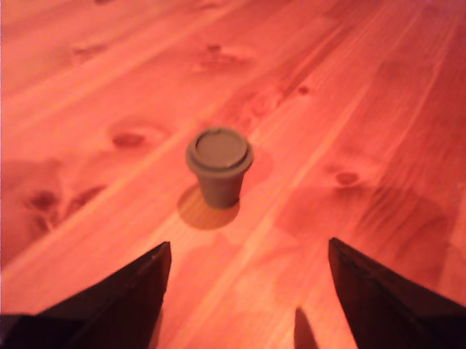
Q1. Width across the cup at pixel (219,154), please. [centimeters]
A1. 3.2 centimeters

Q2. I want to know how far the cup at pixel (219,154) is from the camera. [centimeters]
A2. 17.0 centimeters

